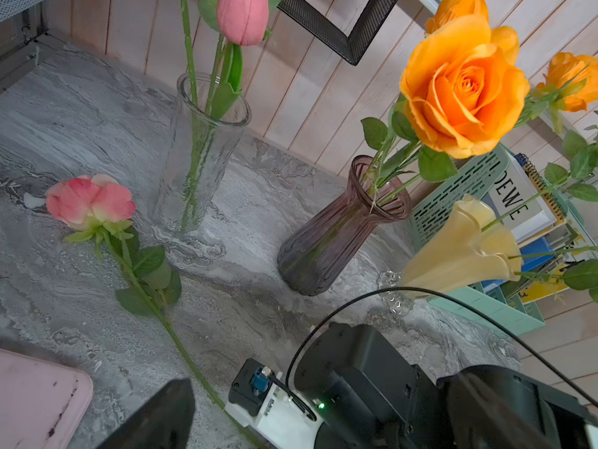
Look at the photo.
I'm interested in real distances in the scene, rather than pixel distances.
> Judging from the image, how far is the point at 378,207 from the point at 177,324? No need to be exact.
0.27m
> Pick the nearer of the point at 378,207 and the point at 299,314.
the point at 378,207
> Camera-to-point at 47,292 range? No need to be exact.
0.33m
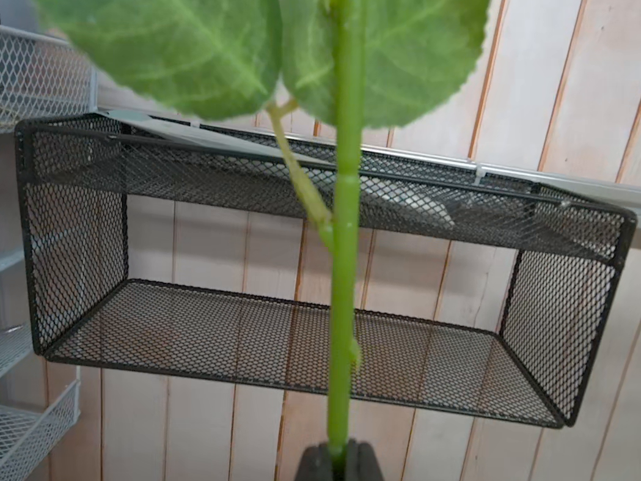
> Judging from the image, how far is the point at 154,474 from the point at 406,286? No need to be exact.
0.33m
> Pick the nearer of the point at 458,418 and the point at 595,99.
the point at 595,99
> Camera-to-point at 154,474 range? No need to be exact.
0.46m
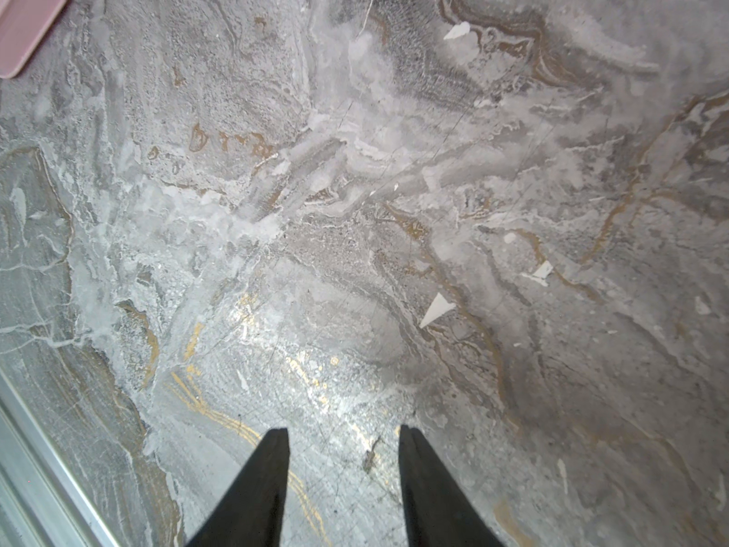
> Judging from the image, how far is the point at 348,255 from the point at 645,150? No need to be exact.
0.14m
> Camera-to-point at 458,237 range? No need to be exact.
0.15m
